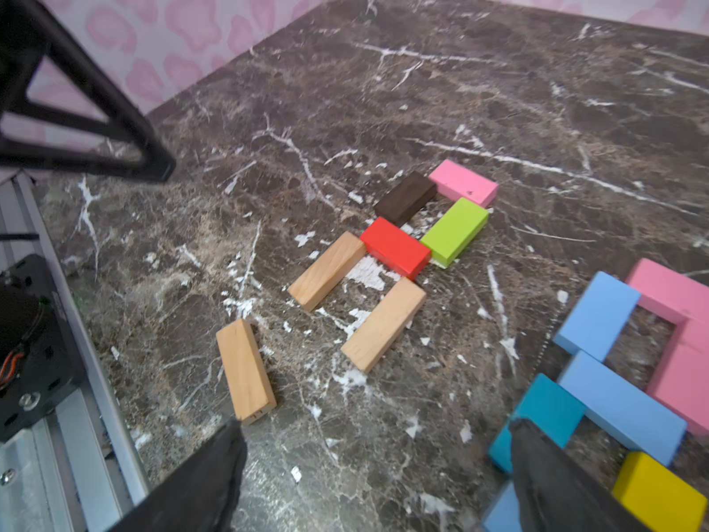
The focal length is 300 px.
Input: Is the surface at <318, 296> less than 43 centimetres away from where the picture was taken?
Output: Yep
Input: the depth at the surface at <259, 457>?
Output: Roughly 21.6 centimetres
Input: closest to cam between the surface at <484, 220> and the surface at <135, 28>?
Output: The surface at <484, 220>
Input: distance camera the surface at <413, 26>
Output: Roughly 48.9 centimetres
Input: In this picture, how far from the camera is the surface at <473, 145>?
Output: Roughly 32.4 centimetres
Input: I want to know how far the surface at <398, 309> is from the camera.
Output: Roughly 23.1 centimetres
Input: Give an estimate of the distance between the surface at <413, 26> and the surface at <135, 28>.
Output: Roughly 44.7 centimetres
